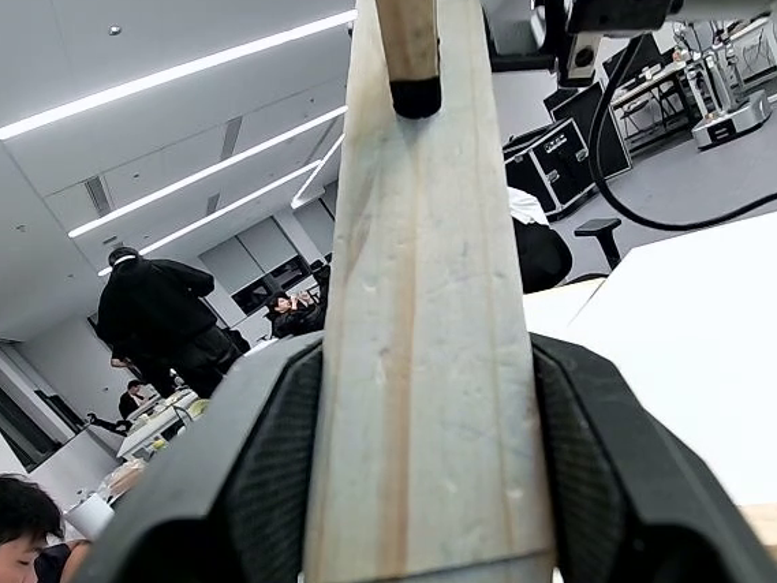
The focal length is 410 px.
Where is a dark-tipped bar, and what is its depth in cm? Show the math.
Location: (404, 27)
Endpoints: (382, 39), (437, 34)
Apparent size = √((437 - 382)² + (39 - 34)²) = 55 px
Real size ≈ 1.2 cm
Distance = focal length · real size / apparent size = 410 · 1.2 / 55 = 8.9 cm
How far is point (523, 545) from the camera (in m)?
0.064
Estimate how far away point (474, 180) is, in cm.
9.6
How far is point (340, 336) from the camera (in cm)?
8.2
